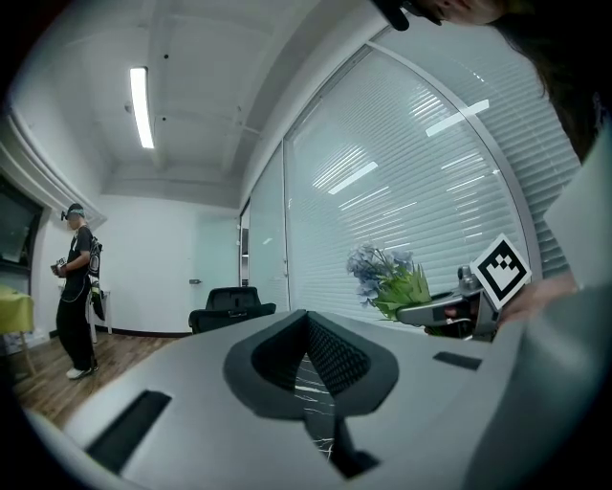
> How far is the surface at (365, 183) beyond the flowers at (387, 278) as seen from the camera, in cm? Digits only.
34.5
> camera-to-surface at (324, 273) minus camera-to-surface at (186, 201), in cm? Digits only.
-156.4
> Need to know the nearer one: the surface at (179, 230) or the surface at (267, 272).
surface at (267, 272)
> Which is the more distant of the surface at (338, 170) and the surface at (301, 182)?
surface at (301, 182)
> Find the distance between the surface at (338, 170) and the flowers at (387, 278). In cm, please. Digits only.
63.1
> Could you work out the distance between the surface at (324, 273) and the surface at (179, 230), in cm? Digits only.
276.0
